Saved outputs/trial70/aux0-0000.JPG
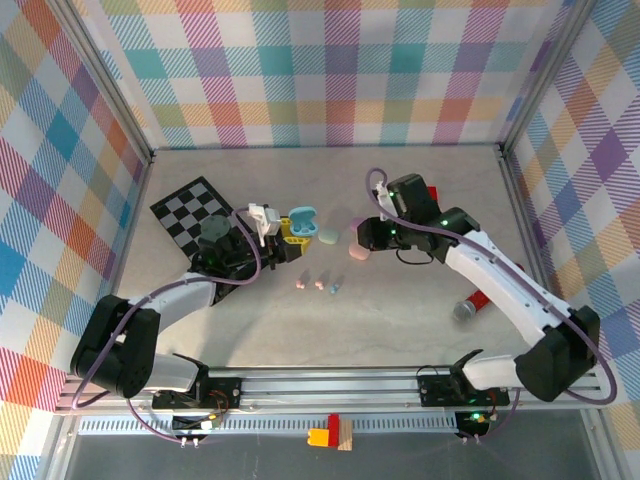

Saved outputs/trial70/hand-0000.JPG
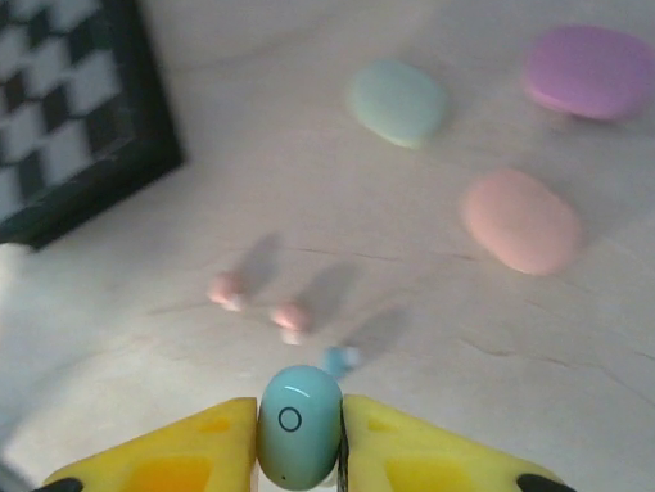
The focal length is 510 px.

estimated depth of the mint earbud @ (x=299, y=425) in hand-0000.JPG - 8 centimeters
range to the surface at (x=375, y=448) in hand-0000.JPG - 7 centimeters
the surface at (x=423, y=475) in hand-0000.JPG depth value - 7 centimeters
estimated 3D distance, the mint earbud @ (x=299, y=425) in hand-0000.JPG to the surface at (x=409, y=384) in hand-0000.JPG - 22 centimeters
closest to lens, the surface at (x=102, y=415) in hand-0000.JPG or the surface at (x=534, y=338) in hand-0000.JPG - The surface at (x=534, y=338) in hand-0000.JPG
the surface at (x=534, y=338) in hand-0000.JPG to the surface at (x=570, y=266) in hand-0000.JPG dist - 4 centimeters
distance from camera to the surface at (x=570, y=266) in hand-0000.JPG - 27 centimeters
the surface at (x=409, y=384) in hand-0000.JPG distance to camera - 30 centimeters
